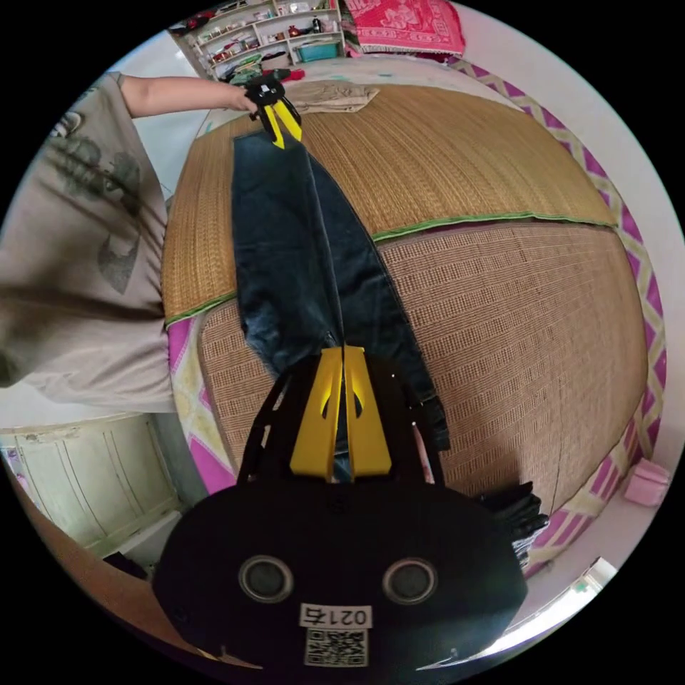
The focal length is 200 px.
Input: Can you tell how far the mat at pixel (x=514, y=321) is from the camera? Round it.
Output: 13in
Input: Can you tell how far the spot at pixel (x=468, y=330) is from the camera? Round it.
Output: 14in
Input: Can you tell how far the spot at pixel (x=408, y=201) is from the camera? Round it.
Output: 14in
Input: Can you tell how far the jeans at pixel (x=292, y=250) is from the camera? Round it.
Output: 14in
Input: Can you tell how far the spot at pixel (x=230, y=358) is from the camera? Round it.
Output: 15in
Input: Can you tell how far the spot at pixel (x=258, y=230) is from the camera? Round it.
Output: 15in
